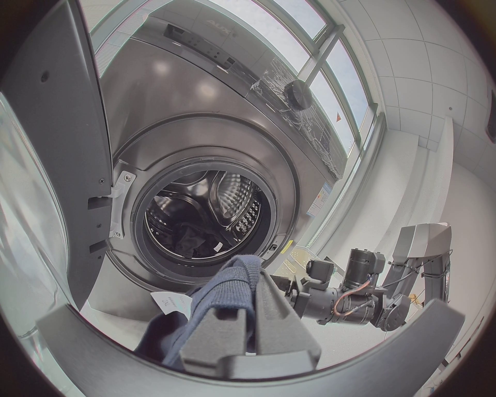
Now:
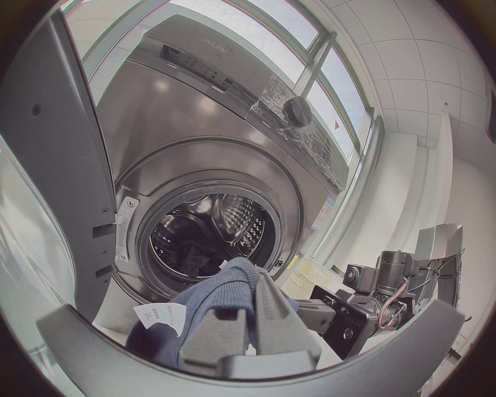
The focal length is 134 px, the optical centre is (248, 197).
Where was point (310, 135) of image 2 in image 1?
[310, 119]
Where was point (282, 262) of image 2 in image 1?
[276, 246]
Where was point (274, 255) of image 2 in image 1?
[269, 238]
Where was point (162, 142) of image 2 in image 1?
[162, 116]
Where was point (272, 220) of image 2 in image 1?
[268, 202]
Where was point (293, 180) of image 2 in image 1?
[291, 162]
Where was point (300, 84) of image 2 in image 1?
[304, 73]
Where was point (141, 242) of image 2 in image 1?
[136, 218]
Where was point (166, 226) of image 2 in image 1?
[162, 209]
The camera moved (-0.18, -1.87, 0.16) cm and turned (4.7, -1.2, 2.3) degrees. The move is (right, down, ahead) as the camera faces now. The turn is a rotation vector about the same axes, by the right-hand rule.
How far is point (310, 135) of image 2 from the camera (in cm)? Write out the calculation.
In image 1: (310, 119)
Lens distortion: too large to triangulate
Estimated depth ≈ 25.0 cm
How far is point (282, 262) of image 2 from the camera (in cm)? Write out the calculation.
In image 1: (276, 246)
Lens distortion: small
Without the rotation = (276, 246) rotated by (-4.7, 1.2, -2.3) degrees = (282, 258)
Shift in y = 258 − 262 = -4 px, too small to triangulate
Estimated depth ≈ 36.8 cm
